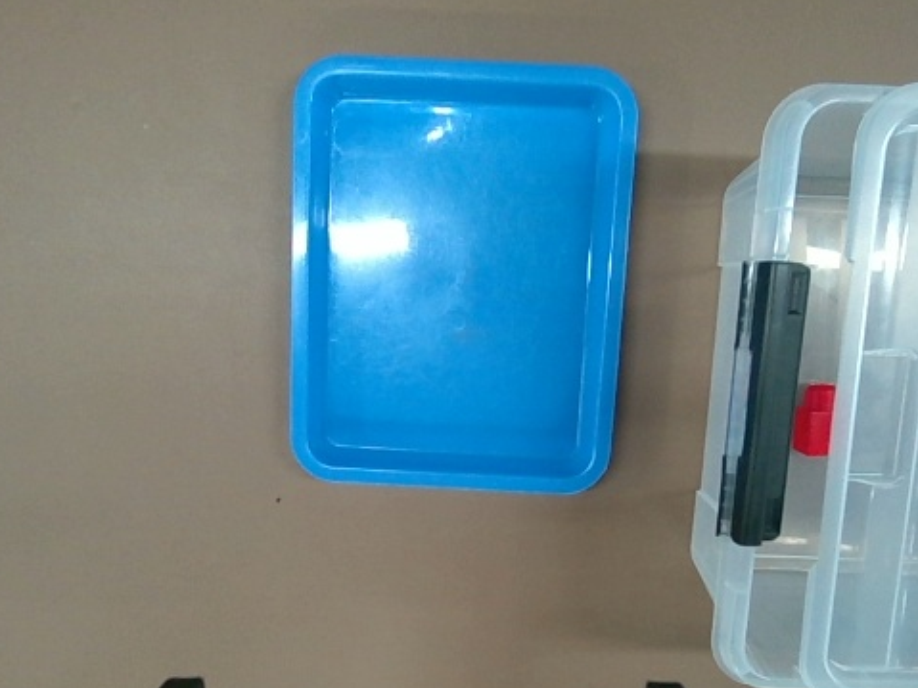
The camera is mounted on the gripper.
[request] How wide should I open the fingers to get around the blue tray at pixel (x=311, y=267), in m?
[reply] 0.264 meters.
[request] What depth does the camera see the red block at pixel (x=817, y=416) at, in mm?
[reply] 593 millimeters.
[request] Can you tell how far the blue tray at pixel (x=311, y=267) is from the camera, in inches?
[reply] 23.3 inches.
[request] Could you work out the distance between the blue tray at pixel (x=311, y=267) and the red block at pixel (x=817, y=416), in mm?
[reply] 422 millimeters.
